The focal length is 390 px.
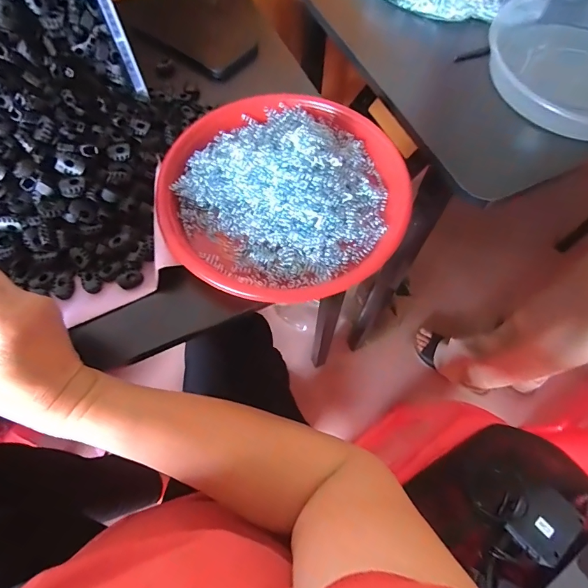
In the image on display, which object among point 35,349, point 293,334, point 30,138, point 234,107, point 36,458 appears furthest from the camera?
point 293,334

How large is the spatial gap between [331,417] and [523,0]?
0.939 m

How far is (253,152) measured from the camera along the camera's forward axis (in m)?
0.361

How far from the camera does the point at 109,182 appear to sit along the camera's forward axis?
0.362 m

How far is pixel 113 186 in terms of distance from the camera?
364 mm

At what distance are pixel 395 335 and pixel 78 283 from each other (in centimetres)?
89.8

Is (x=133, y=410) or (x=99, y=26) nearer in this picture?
(x=133, y=410)

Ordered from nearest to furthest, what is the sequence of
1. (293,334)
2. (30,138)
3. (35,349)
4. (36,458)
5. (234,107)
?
(35,349), (30,138), (234,107), (36,458), (293,334)

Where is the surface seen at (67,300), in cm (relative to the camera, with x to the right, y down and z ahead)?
(-20.6, 0.5, 35.3)

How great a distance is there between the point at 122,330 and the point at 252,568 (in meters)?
0.216

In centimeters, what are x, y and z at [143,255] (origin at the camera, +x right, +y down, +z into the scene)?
(-13.7, -3.5, 35.5)

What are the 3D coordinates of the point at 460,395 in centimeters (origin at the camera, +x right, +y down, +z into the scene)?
(45.7, 27.9, 106.5)

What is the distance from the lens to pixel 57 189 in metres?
0.351

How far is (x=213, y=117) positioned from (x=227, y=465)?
0.344m

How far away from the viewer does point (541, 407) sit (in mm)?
1112

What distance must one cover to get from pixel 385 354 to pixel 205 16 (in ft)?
2.842

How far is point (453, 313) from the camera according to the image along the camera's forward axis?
1.155m

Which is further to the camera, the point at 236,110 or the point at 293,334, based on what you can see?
the point at 293,334

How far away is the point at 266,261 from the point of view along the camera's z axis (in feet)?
1.177

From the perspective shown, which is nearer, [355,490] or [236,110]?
[355,490]

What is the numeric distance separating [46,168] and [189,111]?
17.2 cm

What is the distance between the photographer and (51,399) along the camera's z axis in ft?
0.872

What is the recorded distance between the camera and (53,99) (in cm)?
35.1
